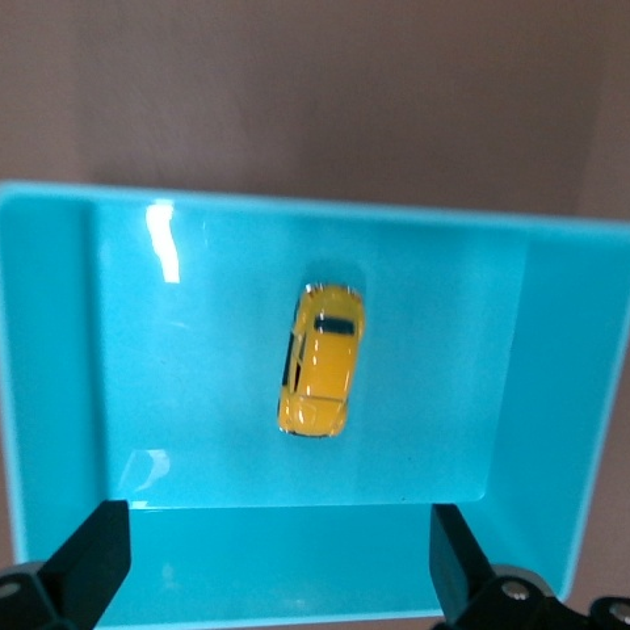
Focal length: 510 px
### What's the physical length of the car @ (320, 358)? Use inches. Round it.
4 inches

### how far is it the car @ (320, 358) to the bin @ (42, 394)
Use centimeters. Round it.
14 centimeters

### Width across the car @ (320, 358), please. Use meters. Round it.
0.04 meters

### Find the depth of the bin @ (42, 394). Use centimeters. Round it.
24 centimeters

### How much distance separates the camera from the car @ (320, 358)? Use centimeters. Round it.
28 centimeters

